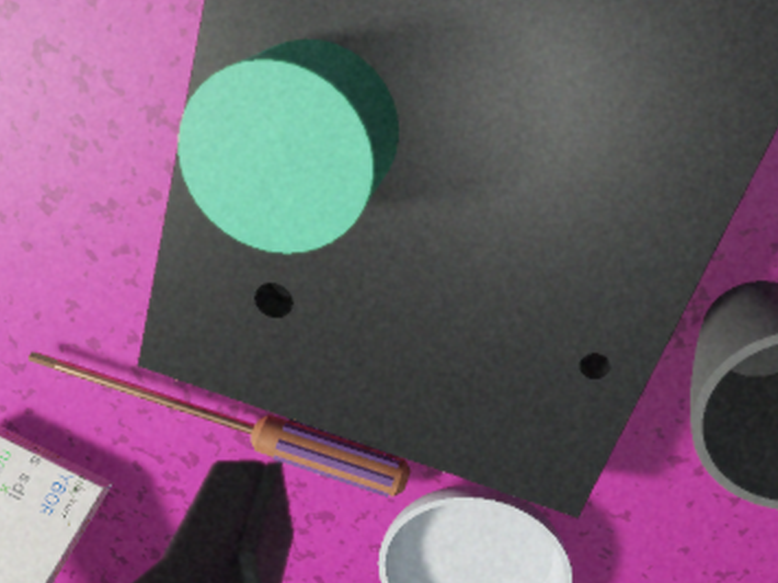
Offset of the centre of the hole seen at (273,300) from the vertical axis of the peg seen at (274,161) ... 5.7 centimetres
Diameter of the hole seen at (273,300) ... 1.2 centimetres
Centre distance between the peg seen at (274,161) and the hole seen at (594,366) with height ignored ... 10.7 centimetres
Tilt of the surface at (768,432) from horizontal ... 77 degrees
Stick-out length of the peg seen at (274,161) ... 3.3 centimetres
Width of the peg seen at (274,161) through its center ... 4.7 centimetres
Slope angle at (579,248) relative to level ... 0 degrees
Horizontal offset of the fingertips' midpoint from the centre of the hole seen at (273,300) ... 8.8 centimetres
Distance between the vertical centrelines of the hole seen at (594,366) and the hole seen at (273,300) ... 9.8 centimetres
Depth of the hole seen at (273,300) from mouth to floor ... 1.4 centimetres
